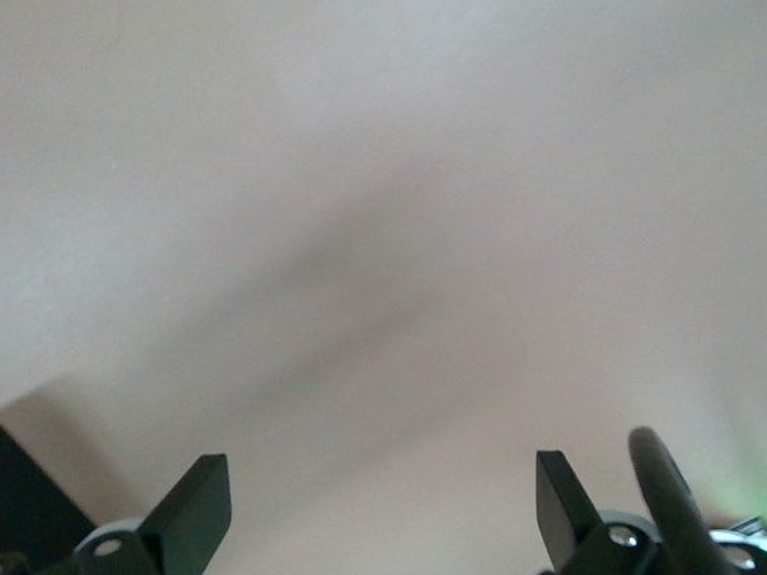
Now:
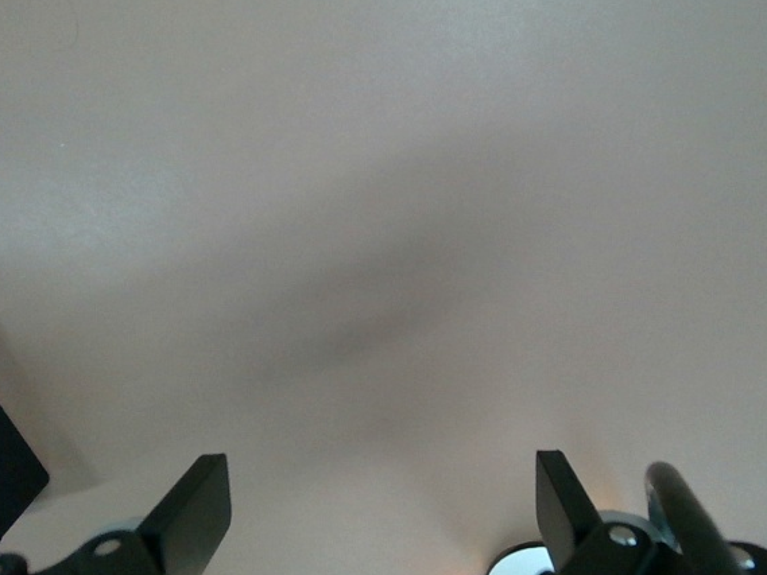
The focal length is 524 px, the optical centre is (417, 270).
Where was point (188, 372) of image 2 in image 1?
[285, 414]
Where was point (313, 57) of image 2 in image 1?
[413, 17]
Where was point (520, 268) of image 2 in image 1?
[661, 229]
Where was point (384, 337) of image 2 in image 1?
[514, 333]
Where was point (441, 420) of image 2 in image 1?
[581, 415]
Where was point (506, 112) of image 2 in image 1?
[638, 54]
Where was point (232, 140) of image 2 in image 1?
[322, 131]
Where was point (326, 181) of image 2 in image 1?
[438, 162]
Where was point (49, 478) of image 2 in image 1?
hidden
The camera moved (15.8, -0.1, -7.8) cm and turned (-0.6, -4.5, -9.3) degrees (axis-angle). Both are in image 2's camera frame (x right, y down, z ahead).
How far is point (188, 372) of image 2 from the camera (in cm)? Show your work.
Match in image 1: (285, 414)
Lens distortion: small
Corrected for the turn = (285, 414) rotated by (0.6, 4.5, 9.3) degrees = (308, 386)
Disparity in x = 308 - 188 = 120 px
Pixels from centre = 308 - 417 = -109 px
Depth = (focal length * move right - pixels from centre * move ahead) / disparity = (524 * 15.8 - (-109) * (-7.8)) / 120 = (8279.2 - 850.2) / 120 = 7429 / 120 = 61.9 cm
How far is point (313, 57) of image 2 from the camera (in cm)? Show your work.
Match in image 1: (413, 17)
Lens distortion: small
Corrected for the turn = (413, 17) rotated by (0.6, 4.5, 9.3) degrees = (496, 15)
Disparity in x = 496 - 313 = 183 px
Pixels from centre = 496 - 417 = 79 px
Depth = (focal length * move right - pixels from centre * move ahead) / disparity = (524 * 15.8 - 79 * (-7.8)) / 183 = (8279.2 - (-616.2)) / 183 = 8895.4 / 183 = 48.6 cm
